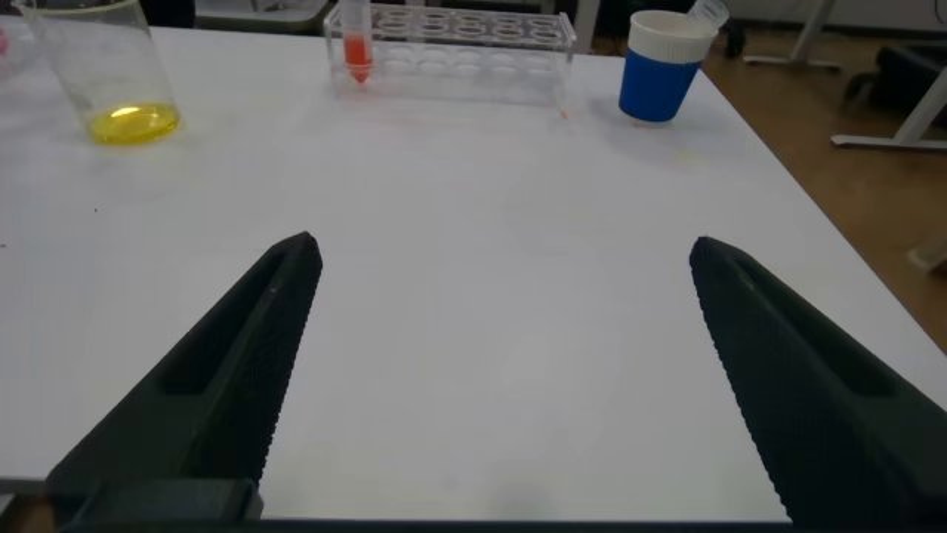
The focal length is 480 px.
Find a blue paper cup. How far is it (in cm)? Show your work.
Position in the image: (669, 39)
Opposite edges: (627, 53), (692, 79)
Apparent span = √((692 − 627)² + (79 − 53)²) = 70 px
Real span ≈ 6.5 cm
Distance from the camera = focal length × real span ÷ apparent span = 480 × 6.5 ÷ 70 = 44.6 cm
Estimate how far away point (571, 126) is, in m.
0.484
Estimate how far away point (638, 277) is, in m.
0.333
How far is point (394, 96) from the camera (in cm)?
50.6
